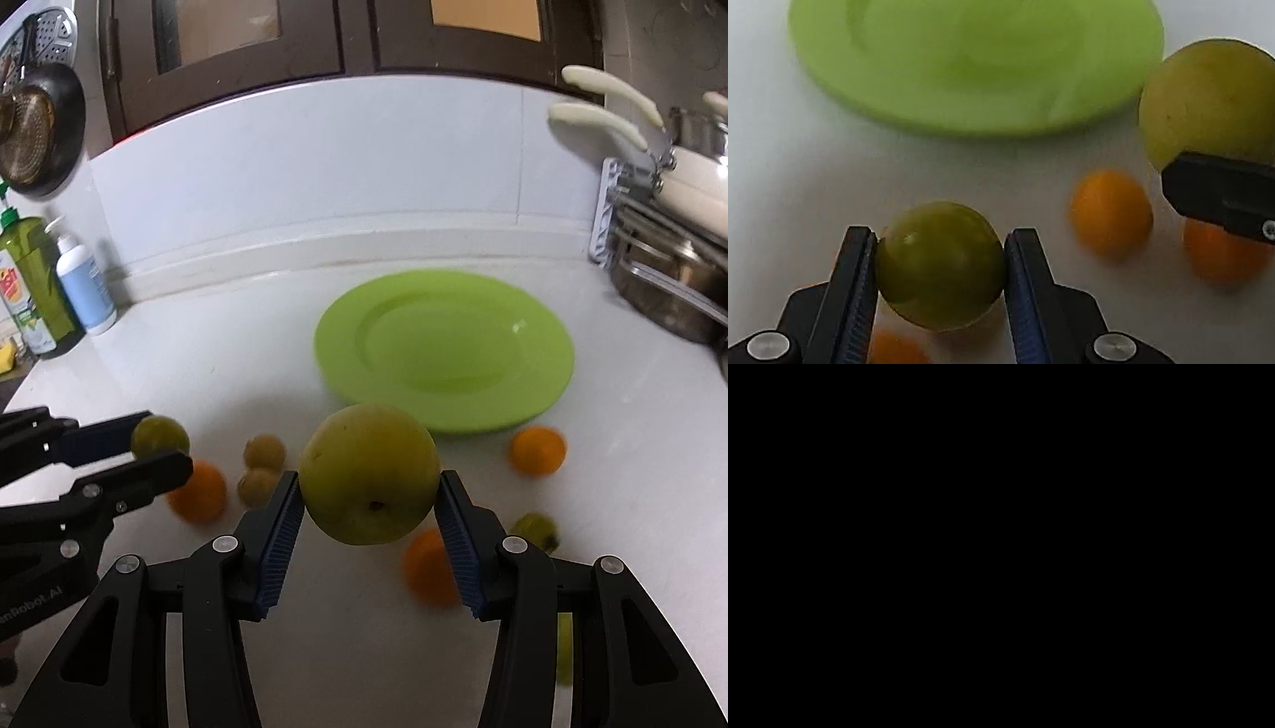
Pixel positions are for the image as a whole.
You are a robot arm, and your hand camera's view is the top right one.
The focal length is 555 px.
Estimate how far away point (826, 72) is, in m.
0.27
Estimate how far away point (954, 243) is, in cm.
11.4
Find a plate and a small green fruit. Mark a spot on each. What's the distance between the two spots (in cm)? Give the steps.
Plate: pixel (858, 42), depth ≈ 30.2 cm
Small green fruit: pixel (938, 278), depth ≈ 11.2 cm
Difference in the image plane ≈ 8.3 cm
Depth difference = 30.2 - 11.2 = 19.0 cm
Straight-line distance = sqrt(difference in the image plane^2 + depth difference^2) = sqrt(8.3^2 + 19.0^2) = 20.7 cm
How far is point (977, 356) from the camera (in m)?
0.18
